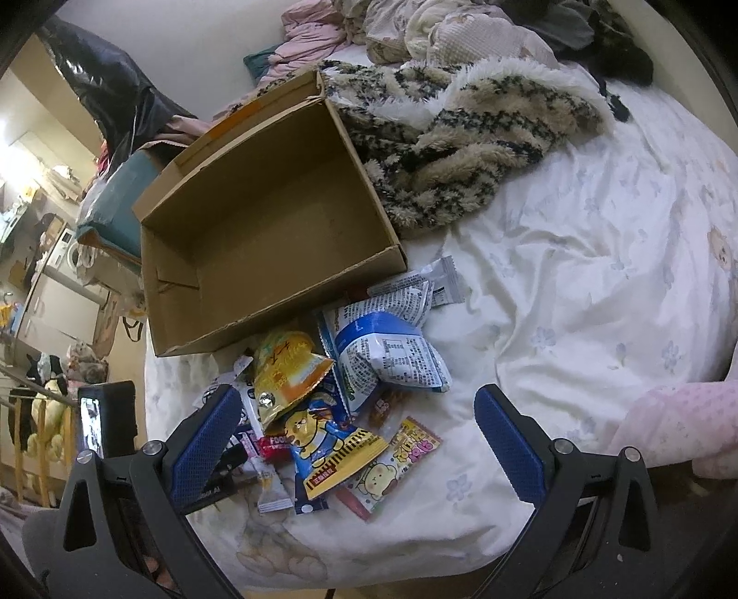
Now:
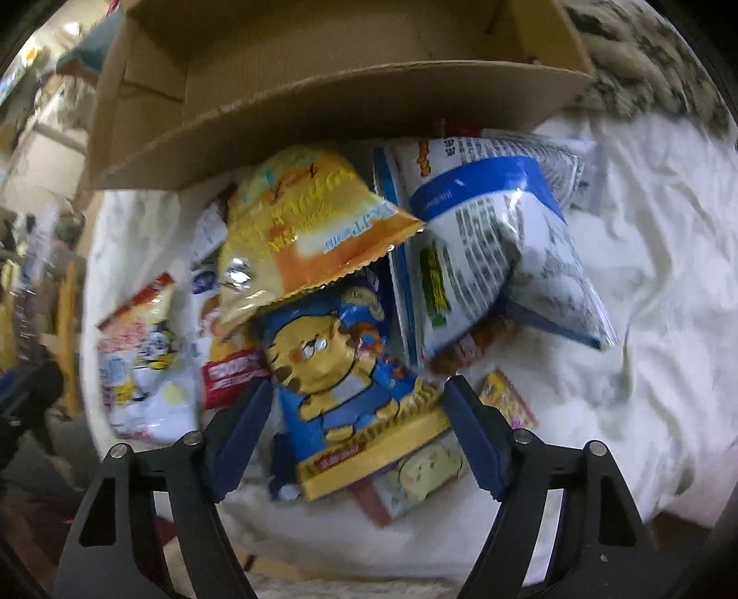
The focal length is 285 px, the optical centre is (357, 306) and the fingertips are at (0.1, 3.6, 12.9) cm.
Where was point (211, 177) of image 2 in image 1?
[235, 342]
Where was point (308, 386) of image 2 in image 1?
[302, 442]
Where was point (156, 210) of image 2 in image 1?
[199, 365]
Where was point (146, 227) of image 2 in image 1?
[194, 377]
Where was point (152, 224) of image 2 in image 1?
[199, 375]
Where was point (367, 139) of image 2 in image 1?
[314, 308]
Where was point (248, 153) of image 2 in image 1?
[253, 331]
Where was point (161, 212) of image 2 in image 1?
[203, 367]
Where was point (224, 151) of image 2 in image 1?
[240, 333]
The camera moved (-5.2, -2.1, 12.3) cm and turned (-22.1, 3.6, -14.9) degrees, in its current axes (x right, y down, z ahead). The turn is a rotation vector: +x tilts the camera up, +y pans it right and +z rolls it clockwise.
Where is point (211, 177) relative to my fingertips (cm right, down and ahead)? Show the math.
Same point in image 1: (235, 342)
Lens distortion: too large to triangulate
Estimated depth ≈ 18.2 cm
Right of the camera ≈ -11.2 cm
Down from the camera ≈ -10.0 cm
From the fingertips = (right, down, depth) - fingertips = (-11.2, -10.0, 18.2) - (0.1, 3.6, 12.9) = (-11.3, -13.6, 5.3) cm
If I closed now, would that point be between the fingertips? no
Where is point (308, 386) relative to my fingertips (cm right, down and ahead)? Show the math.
Same point in image 1: (302, 442)
Lens distortion: too large to triangulate
Estimated depth ≈ 10.7 cm
Right of the camera = (x - centre x) * depth / focal length = (308 - 357) * 10.7 / 285 = -1.8 cm
Down from the camera = (y - centre y) * depth / focal length = (386 - 306) * 10.7 / 285 = 3.0 cm
From the fingertips = (right, down, depth) - fingertips = (-1.8, 3.0, 10.7) - (0.1, 3.6, 12.9) = (-1.9, -0.6, -2.2) cm
If I closed now, would that point be between the fingertips? maybe
